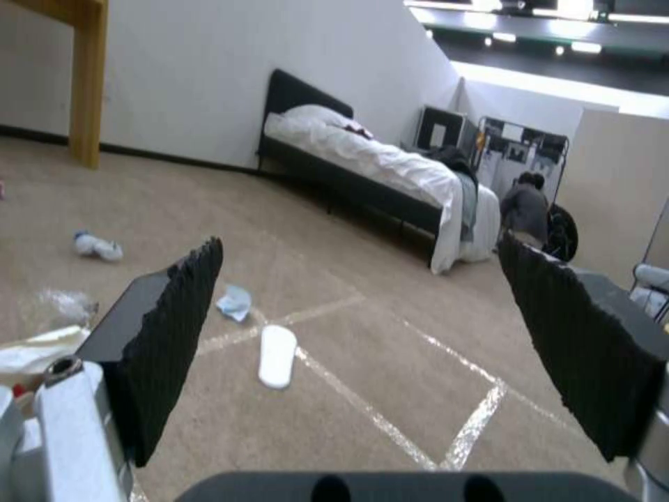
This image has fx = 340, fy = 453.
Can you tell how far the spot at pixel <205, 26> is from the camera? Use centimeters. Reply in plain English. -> 275 cm or so.
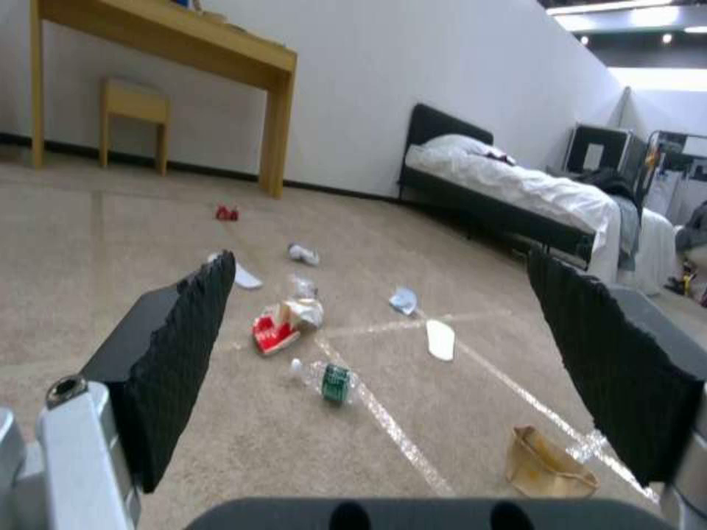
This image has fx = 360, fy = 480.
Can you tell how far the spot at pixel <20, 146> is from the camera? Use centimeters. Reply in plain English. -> 214 cm or so.
